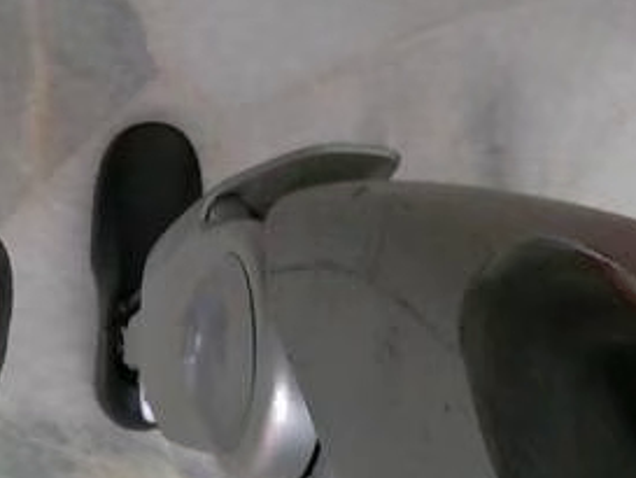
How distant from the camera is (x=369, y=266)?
19.2 centimetres

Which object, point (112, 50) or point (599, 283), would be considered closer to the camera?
point (599, 283)

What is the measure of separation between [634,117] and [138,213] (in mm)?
343

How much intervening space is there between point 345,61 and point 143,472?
0.303 metres

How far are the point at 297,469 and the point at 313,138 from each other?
0.378 meters

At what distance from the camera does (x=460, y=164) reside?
0.660 meters

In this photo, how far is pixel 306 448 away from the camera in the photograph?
0.904ft

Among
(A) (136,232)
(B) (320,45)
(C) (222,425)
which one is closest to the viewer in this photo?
(C) (222,425)

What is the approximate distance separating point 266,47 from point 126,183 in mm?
130

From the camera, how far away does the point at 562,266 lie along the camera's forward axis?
0.324 feet

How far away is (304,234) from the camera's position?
22.6 cm

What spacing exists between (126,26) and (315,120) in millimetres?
138

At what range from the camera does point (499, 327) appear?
99 mm

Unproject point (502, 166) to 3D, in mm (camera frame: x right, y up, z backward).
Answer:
(121, 48, -666)

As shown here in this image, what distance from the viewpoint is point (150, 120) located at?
618mm

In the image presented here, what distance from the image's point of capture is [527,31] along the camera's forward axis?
666mm

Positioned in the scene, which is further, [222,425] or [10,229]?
[10,229]

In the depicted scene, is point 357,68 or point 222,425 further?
point 357,68

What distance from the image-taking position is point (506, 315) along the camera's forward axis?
9.8 centimetres

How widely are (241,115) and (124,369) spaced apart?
18.2cm

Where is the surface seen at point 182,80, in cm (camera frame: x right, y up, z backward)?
(-8.9, 10.3, -62.2)

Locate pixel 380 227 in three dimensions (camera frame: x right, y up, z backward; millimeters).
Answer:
(12, 2, -196)

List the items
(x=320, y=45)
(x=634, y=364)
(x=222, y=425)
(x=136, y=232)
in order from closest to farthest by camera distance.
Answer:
1. (x=634, y=364)
2. (x=222, y=425)
3. (x=136, y=232)
4. (x=320, y=45)
